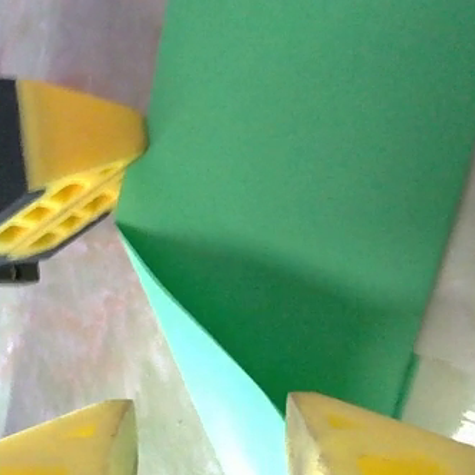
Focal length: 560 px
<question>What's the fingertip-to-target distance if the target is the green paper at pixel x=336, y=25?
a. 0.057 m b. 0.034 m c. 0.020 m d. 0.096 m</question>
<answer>d</answer>
